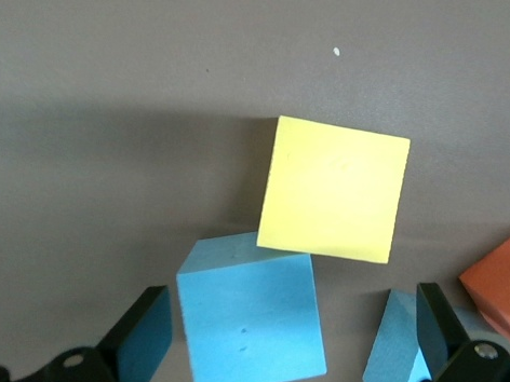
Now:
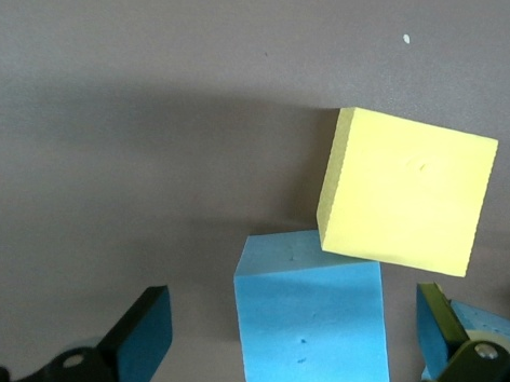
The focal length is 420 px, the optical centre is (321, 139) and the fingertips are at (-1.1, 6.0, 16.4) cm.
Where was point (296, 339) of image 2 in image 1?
[237, 329]
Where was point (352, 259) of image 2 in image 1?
[286, 252]
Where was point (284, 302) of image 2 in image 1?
[225, 296]
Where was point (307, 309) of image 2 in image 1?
[246, 300]
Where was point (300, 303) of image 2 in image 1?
[239, 296]
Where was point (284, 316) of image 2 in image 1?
[225, 309]
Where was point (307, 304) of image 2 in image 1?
[246, 296]
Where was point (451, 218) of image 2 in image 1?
[371, 211]
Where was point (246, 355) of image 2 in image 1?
[192, 346]
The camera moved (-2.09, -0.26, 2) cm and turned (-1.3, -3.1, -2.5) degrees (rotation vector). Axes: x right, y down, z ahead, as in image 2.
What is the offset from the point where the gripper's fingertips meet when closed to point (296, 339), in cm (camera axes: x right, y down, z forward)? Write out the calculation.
Match in image 1: (237, 329)
Lens distortion: small
Corrected for the turn = (237, 329) rotated by (1.3, 3.1, 2.5) degrees = (253, 313)
Shift in x = 253 - 296 = -43 px
Pixels from centre = 253 - 321 = -68 px
Depth = (focal length * move right - pixels from centre * move ahead) / shift = (420 * (-2.09) - (-68) * 2) / (-43) = (-877.8 - (-136)) / (-43) = -741.8 / (-43) = 17.3 cm
Right of the camera = (x - centre x) * depth / focal length = (296 - 321) * 17.3 / 420 = -1.0 cm
Down from the camera = (y - centre y) * depth / focal length = (339 - 139) * 17.3 / 420 = 8.2 cm
Offset = (right, down, depth) - fingertips = (-1.0, 8.2, 17.3) - (-1.1, 6.0, 16.4) = (0.1, 2.2, 0.9) cm
Between the fingers? no
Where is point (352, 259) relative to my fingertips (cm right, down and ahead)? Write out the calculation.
Match in image 1: (286, 252)
Lens distortion: small
Corrected for the turn = (286, 252) rotated by (1.3, 3.1, 2.5) degrees = (304, 240)
Shift in x = 304 - 352 = -48 px
Pixels from centre = 304 - 321 = -17 px
Depth = (focal length * move right - pixels from centre * move ahead) / shift = (420 * (-2.09) - (-17) * 2) / (-48) = (-877.8 - (-34)) / (-48) = -843.8 / (-48) = 17.6 cm
Right of the camera = (x - centre x) * depth / focal length = (352 - 321) * 17.6 / 420 = 1.3 cm
Down from the camera = (y - centre y) * depth / focal length = (259 - 139) * 17.6 / 420 = 5.0 cm
Offset = (right, down, depth) - fingertips = (1.3, 5.0, 17.6) - (-1.1, 6.0, 16.4) = (2.4, -1.0, 1.2) cm
Between the fingers? maybe
